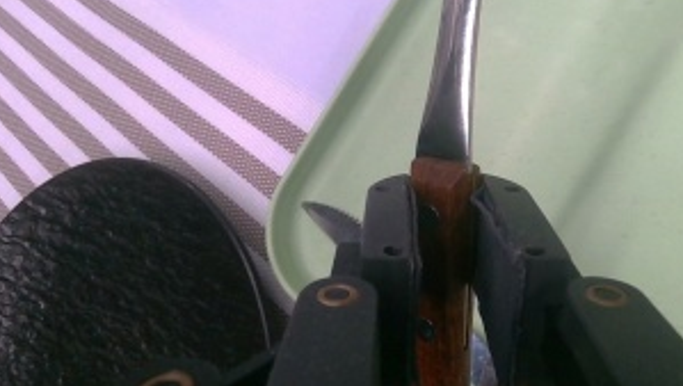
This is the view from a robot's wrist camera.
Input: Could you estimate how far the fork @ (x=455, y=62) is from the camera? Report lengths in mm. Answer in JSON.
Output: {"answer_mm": 97}
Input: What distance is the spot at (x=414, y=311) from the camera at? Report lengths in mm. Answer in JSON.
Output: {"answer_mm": 76}
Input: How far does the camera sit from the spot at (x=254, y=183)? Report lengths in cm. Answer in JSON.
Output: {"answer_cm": 23.3}
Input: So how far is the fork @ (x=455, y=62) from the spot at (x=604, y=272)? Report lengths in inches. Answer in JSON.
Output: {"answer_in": 4.0}
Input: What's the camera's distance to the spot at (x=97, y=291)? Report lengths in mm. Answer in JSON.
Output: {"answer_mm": 254}
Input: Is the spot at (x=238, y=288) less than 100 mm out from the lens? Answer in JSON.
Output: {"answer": false}
